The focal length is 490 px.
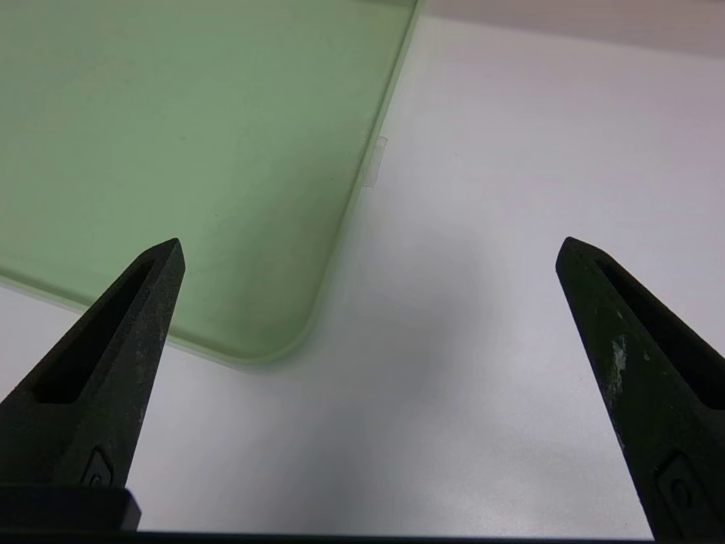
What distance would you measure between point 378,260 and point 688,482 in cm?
18.9

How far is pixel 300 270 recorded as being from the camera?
0.838ft

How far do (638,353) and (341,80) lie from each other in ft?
0.79

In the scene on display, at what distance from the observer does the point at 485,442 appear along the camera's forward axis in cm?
22.7

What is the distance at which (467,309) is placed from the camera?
24.5 cm

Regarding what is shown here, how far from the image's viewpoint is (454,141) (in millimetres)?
272

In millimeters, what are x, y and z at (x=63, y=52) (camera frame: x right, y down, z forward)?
(-197, -145, 309)

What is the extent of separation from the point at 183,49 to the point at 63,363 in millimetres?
280

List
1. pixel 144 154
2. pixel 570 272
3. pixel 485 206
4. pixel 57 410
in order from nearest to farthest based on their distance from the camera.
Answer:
pixel 57 410 < pixel 570 272 < pixel 485 206 < pixel 144 154

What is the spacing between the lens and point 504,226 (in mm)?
256

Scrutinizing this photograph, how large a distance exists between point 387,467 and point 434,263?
0.333 ft

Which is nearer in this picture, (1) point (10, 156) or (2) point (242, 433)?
(2) point (242, 433)

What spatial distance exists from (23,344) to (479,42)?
1.017 ft

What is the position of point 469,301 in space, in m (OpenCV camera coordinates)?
(0.052, 0.015, 0.246)

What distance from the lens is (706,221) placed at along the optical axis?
25.0cm

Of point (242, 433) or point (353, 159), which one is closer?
point (242, 433)

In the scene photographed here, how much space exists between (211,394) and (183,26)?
0.762 feet

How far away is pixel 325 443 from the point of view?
232 mm

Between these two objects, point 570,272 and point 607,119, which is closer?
point 570,272

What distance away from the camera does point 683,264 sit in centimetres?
24.4

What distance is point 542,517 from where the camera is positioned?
21.7 centimetres

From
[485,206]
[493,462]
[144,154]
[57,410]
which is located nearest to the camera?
[57,410]

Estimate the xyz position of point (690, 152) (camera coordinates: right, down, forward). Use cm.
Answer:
(16.6, -6.1, 26.0)
